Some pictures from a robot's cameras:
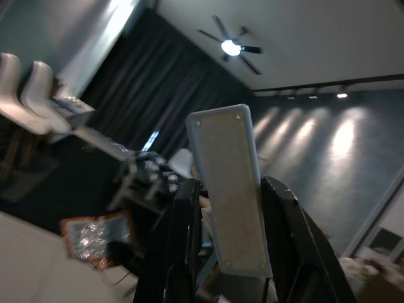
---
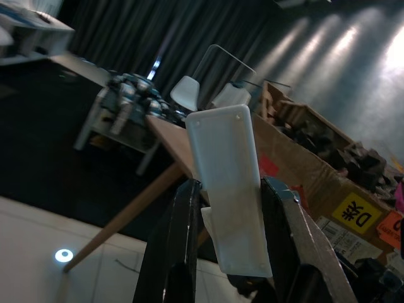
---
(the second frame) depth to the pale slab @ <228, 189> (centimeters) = 11
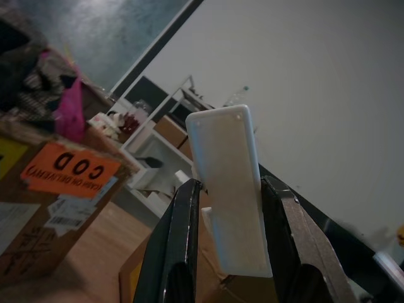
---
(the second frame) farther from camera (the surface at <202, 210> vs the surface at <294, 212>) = surface at <202, 210>
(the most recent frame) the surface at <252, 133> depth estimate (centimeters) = 10
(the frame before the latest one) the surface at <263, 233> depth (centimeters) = 11
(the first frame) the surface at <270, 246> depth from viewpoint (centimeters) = 9
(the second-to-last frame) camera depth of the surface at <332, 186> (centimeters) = 40
